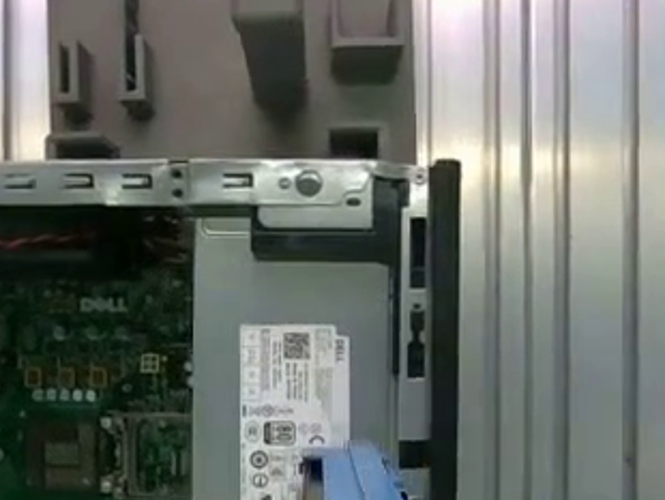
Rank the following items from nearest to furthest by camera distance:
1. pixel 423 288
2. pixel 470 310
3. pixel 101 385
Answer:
pixel 423 288 < pixel 101 385 < pixel 470 310

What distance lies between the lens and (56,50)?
479 millimetres

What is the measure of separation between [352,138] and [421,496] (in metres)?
0.213

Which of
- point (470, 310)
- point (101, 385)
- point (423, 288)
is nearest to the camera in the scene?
point (423, 288)

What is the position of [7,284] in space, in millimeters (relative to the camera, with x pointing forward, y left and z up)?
(473, 182, -19)

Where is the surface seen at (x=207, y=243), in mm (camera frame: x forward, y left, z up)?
(334, 49, 2)

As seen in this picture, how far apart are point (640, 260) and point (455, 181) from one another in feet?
0.721

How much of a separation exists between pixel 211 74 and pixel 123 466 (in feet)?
0.744

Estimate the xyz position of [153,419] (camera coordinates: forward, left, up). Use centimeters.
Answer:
(46.1, 9.9, -9.4)

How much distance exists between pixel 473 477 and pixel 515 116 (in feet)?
0.686

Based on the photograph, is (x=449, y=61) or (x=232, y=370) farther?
(x=449, y=61)

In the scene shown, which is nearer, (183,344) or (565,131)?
(183,344)

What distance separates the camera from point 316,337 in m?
0.330

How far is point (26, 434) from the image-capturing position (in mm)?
462

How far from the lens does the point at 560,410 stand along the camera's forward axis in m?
0.490

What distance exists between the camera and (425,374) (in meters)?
0.319

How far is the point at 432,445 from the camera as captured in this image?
315 millimetres

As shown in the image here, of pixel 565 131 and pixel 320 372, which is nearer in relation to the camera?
pixel 320 372

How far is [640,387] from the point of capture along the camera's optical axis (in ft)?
1.603

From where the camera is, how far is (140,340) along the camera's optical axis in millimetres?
469

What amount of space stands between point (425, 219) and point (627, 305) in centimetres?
22.1

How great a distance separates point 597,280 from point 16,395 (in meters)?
0.337

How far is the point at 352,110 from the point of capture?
49.8cm
